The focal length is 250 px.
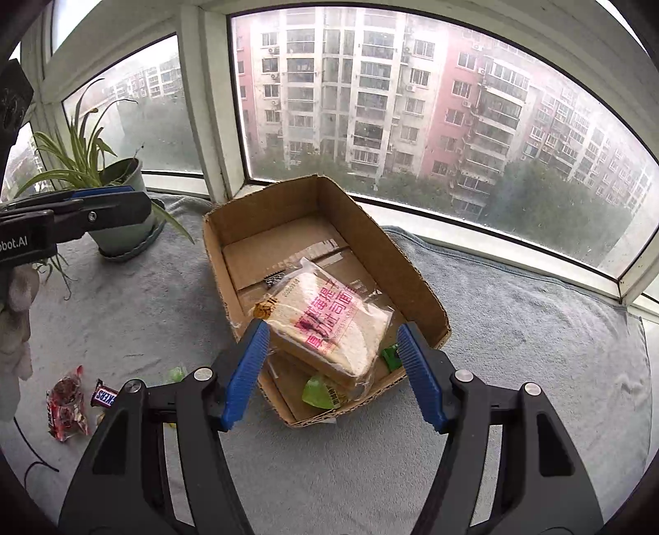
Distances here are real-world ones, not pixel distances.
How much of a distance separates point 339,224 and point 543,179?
306mm

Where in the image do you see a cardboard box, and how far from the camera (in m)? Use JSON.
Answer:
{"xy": [412, 272], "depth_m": 0.236}

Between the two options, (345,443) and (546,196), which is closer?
(345,443)

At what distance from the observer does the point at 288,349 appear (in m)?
0.210

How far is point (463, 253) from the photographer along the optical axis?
33.8 cm

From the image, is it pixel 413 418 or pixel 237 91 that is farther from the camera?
pixel 237 91

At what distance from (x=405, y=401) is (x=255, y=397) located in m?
0.146

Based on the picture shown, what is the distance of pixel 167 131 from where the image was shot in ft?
1.171

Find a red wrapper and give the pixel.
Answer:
(66, 406)

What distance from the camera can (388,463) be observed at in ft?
0.583

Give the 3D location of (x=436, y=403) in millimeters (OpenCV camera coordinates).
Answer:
(33, 42, 66)

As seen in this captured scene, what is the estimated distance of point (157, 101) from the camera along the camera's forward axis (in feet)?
1.008

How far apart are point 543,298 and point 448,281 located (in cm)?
17.6

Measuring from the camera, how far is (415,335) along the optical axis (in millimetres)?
98

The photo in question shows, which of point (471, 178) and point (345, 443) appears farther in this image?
point (471, 178)

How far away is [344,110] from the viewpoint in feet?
0.930

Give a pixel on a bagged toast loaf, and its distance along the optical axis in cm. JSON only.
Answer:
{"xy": [330, 321], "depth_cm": 21.2}

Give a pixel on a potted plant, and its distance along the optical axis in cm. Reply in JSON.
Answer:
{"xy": [122, 237], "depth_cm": 29.6}

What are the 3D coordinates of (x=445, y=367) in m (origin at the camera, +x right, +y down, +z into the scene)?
(0.041, 0.035, 0.079)

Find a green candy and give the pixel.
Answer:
[391, 355]

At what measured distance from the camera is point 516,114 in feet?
0.678

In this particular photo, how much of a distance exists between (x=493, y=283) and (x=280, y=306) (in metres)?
0.291
